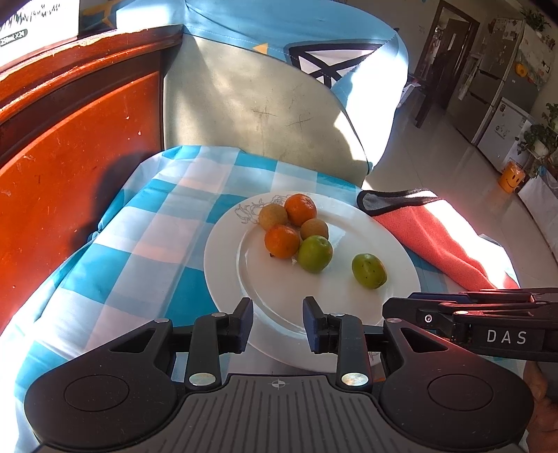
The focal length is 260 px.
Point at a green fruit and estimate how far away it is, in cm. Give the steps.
Position in the image: (315, 253)
Edges: (304, 269), (325, 238)
Span in the image = √((325 − 304)² + (269 − 238)²) = 37 px
Real span ≈ 3.2 cm
Depth = focal length × real span / span in the image = 260 × 3.2 / 37 = 22.5 cm
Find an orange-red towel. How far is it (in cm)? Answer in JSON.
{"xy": [436, 237], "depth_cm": 28.2}
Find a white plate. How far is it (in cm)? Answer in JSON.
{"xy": [279, 282], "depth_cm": 21.7}
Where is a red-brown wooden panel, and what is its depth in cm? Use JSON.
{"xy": [70, 157], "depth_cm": 16.3}
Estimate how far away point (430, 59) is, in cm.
295.4
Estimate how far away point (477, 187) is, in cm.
141.8
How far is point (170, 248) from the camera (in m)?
0.22
